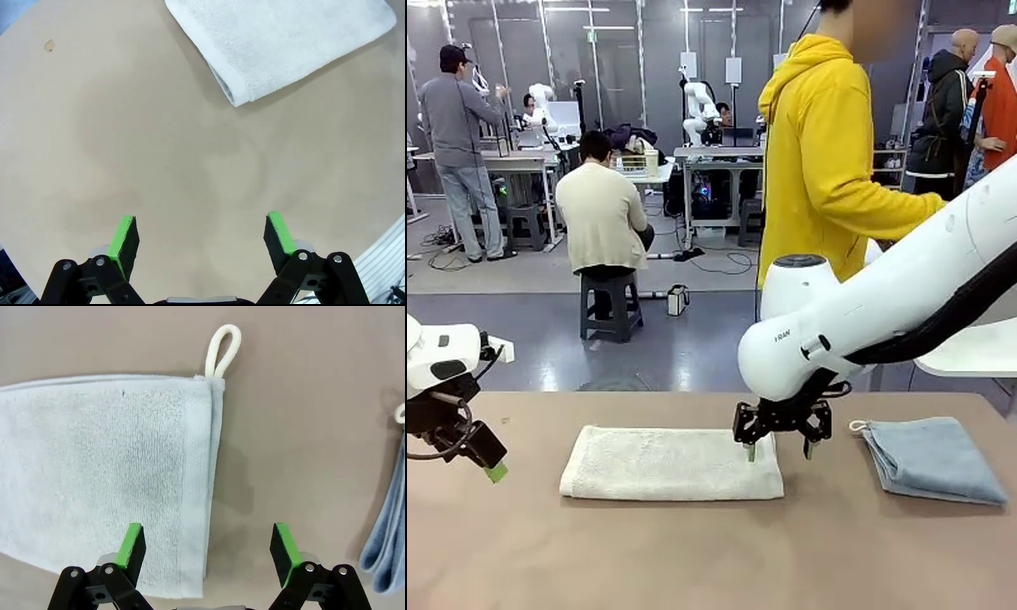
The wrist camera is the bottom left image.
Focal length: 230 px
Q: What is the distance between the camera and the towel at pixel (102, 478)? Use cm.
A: 15.8 cm
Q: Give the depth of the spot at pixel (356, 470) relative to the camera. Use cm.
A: 15.5 cm
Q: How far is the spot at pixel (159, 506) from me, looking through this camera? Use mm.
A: 165 mm
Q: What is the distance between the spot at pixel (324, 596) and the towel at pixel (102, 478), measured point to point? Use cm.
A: 16.0 cm
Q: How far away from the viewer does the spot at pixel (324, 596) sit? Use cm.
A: 8.2 cm
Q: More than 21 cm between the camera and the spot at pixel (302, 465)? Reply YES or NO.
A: NO
